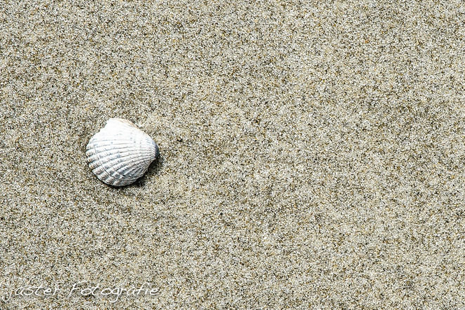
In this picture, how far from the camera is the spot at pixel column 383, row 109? 32.6 centimeters
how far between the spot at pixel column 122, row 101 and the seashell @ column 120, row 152 2.4 centimeters
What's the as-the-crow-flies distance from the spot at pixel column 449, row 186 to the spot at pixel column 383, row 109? 4.6 centimeters
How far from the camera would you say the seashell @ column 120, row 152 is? 31.6 centimeters
